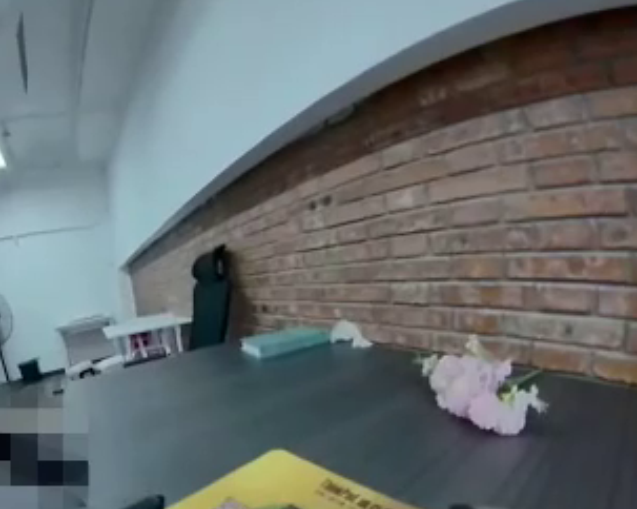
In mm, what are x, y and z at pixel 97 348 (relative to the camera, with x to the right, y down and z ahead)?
(-3000, 1109, 3581)

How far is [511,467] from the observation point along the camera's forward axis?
0.264m

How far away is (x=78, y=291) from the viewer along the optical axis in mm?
3674

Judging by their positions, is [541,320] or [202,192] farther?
[202,192]

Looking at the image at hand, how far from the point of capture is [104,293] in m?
3.864

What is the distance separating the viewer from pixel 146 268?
10.325ft

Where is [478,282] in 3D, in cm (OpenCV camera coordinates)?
(34.9, 4.9, 66.0)

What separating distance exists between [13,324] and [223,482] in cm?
479.9

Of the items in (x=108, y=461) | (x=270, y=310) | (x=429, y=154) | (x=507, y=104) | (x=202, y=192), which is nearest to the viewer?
(x=108, y=461)

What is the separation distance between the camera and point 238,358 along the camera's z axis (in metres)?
0.860

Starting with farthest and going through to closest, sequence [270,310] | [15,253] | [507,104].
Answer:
1. [15,253]
2. [270,310]
3. [507,104]

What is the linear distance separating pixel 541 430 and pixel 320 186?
0.886 m

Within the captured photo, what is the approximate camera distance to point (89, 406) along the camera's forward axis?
54.5 centimetres

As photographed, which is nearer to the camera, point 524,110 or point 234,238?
point 524,110

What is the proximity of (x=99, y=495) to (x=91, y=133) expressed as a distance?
442.6 centimetres

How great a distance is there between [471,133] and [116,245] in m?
4.427

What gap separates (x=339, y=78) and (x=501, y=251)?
1.772ft

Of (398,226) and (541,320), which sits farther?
(398,226)

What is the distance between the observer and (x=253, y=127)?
1.073 meters

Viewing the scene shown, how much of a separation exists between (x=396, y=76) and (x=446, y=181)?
0.273 meters

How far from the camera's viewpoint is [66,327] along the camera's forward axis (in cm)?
329.2

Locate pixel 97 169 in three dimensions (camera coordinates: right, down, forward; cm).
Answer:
(-309.4, -138.7, 408.9)

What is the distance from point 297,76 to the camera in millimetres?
885
